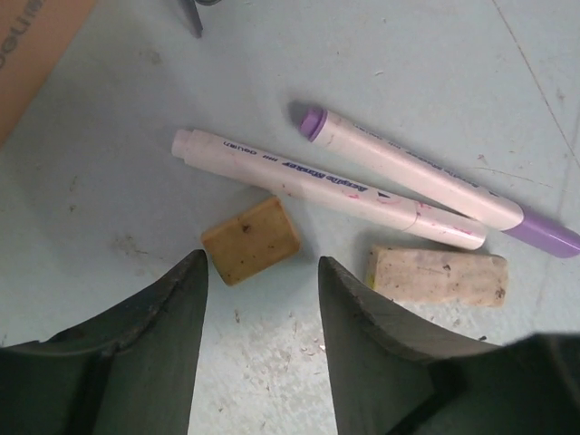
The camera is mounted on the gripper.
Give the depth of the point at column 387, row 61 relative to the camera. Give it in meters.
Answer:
Estimated at 0.149m.
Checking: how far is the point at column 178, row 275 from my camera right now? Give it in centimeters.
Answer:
About 11.8cm.
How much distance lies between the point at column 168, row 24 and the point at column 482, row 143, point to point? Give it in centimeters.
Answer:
I'd say 12.8cm.
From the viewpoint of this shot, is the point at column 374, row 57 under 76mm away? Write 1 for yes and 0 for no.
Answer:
0
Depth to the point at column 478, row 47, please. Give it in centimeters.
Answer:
Estimated at 15.3cm.
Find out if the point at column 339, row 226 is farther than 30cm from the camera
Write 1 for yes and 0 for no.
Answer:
0
